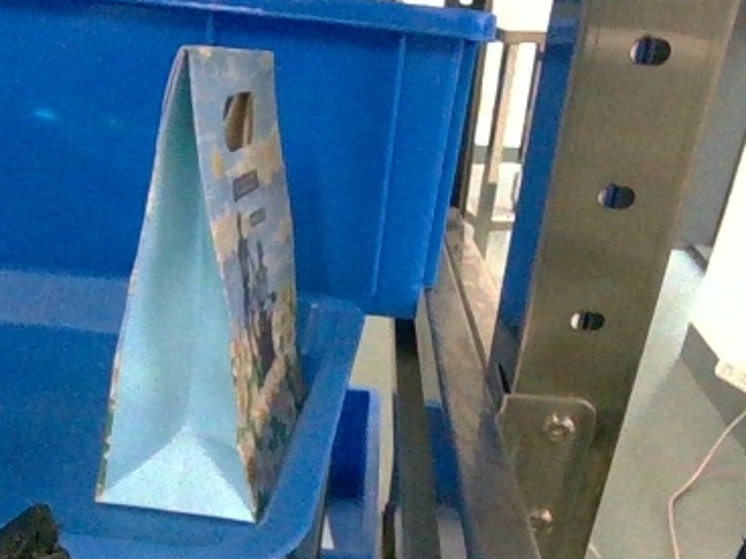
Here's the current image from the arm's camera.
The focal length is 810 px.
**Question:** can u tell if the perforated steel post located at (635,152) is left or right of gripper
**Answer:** Right.

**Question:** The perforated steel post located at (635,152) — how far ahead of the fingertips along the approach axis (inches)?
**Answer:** 8.0 inches.

